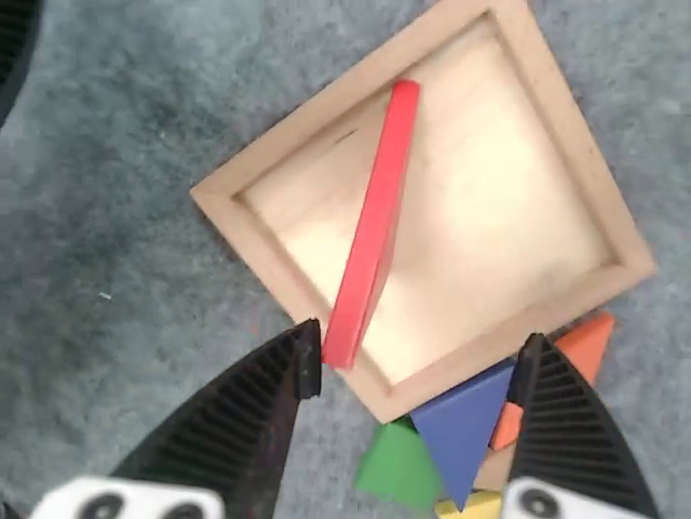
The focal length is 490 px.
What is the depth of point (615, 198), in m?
0.175
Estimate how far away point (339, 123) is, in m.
0.170
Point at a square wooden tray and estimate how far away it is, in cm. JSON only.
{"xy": [573, 134], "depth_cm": 16.8}
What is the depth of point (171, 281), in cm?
19.0
